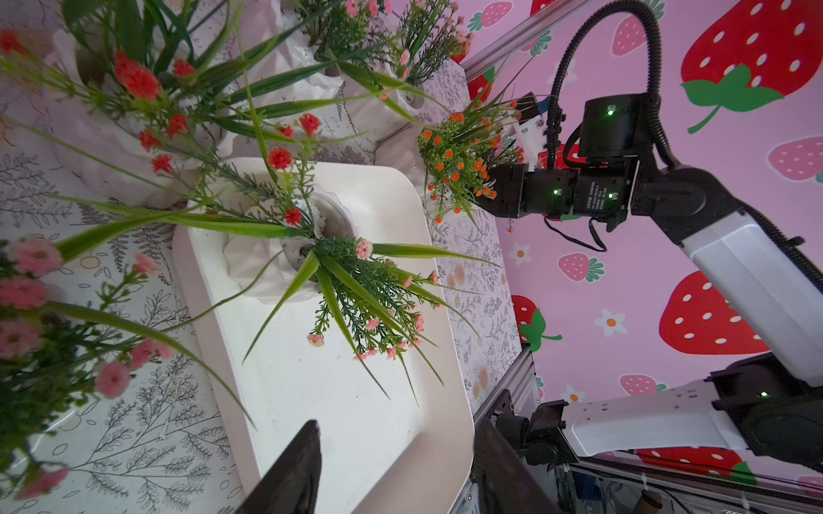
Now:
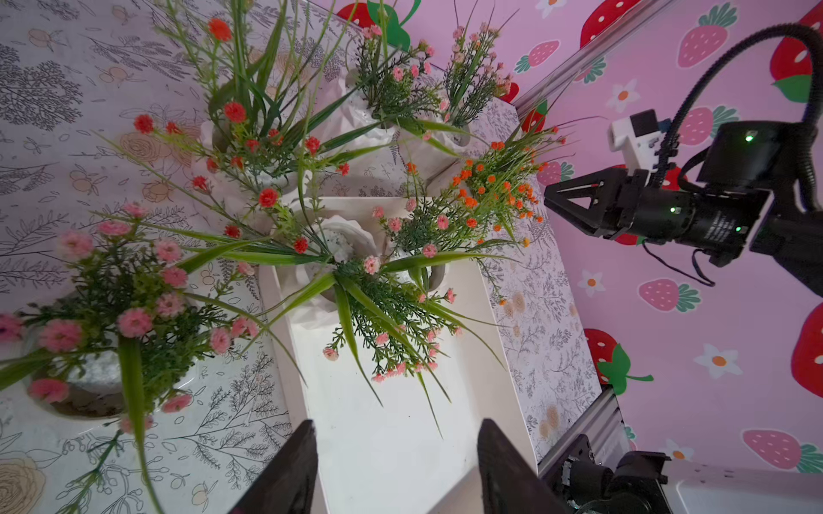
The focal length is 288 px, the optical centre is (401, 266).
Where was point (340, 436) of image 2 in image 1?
[282, 431]
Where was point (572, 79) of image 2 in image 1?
[519, 47]
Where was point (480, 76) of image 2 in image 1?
[439, 29]
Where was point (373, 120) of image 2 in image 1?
[316, 62]
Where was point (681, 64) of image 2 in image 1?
[615, 52]
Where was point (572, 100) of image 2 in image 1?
[518, 72]
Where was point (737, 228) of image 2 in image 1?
moved
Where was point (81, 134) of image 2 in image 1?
out of view
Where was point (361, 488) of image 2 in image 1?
hidden
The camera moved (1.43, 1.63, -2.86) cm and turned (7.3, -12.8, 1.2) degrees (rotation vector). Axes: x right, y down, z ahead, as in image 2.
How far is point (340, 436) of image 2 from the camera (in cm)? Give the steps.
Match in image 1: (282, 431)
Lens distortion: small, but non-square pixels can throw off triangulation
Depth by eye ≈ 28.6 cm
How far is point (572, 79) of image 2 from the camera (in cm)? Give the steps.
Match in image 1: (519, 47)
Lens distortion: small, but non-square pixels can throw off triangulation
Depth by eye ≈ 69.2 cm
